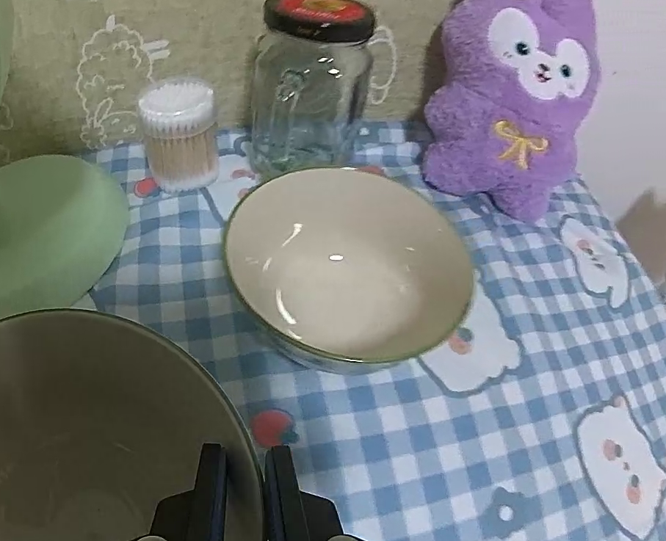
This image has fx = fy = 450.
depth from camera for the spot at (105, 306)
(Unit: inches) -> Somewhere near 10.1 inches.
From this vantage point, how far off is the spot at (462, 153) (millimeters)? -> I'd say 346 millimeters.
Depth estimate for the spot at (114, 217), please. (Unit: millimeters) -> Roughly 292 millimeters.
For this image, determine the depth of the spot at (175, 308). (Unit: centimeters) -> Depth: 26.5 centimeters.
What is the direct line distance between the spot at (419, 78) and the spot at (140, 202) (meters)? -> Straight line: 0.272 meters.
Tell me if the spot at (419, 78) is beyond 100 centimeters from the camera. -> no
